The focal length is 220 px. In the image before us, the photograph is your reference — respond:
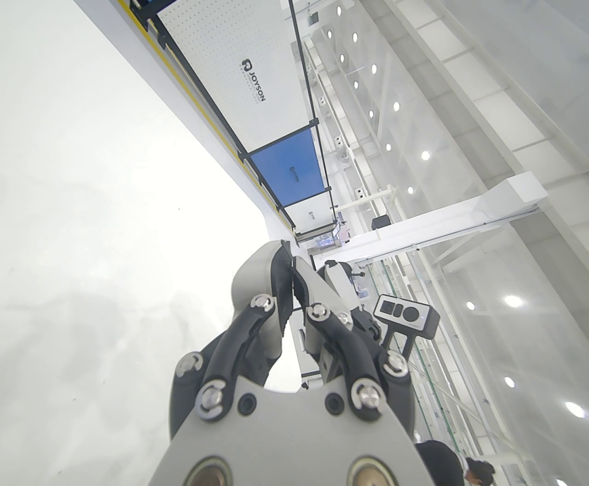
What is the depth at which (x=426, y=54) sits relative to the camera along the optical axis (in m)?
3.144

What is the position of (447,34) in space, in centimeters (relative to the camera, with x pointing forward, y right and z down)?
(294.1, 236.8, -332.5)

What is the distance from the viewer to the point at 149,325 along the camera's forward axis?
22.5 cm

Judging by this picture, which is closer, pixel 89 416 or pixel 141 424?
pixel 89 416

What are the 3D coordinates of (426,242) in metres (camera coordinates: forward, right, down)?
(2.962, 1.956, -0.188)

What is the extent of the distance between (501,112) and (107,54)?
3976 millimetres

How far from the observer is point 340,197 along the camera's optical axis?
185.82 inches

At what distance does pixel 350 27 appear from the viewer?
4.540 metres

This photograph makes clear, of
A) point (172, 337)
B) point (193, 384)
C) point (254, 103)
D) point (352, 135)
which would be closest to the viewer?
point (193, 384)

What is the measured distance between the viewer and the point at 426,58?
3.182m

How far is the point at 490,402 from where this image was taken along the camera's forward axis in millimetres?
3404

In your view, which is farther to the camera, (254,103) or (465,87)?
(465,87)

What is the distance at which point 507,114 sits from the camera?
2459 millimetres

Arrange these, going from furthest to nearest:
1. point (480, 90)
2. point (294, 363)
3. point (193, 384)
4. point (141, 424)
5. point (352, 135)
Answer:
1. point (352, 135)
2. point (480, 90)
3. point (294, 363)
4. point (141, 424)
5. point (193, 384)

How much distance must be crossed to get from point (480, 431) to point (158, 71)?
22.422ft

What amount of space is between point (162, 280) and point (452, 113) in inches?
172.24

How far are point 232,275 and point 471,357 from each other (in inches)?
200.29

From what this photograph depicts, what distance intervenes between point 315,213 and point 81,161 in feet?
12.451

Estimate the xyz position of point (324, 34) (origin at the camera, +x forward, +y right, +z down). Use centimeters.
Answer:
(500.9, 88.0, -546.1)

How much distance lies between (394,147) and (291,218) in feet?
9.175

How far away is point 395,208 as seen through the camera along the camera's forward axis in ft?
15.242

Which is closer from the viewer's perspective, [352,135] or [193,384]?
[193,384]

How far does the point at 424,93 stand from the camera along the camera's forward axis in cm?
338.7
